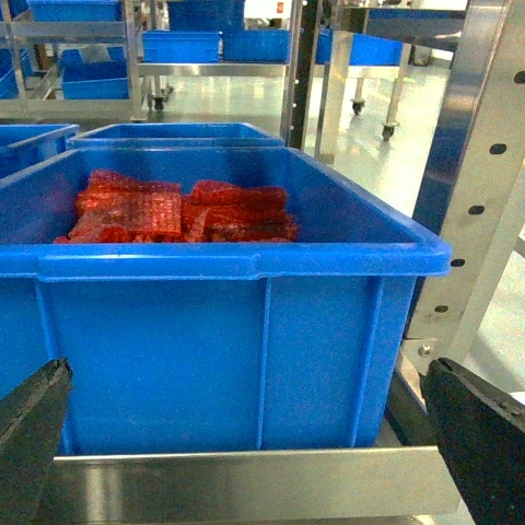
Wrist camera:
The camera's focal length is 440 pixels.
Q: The blue crate is on the left or the right of the end effector?
A: left
Q: What is the Euclidean distance from the gripper fingertips to the perforated steel post?
A: 31.6 cm
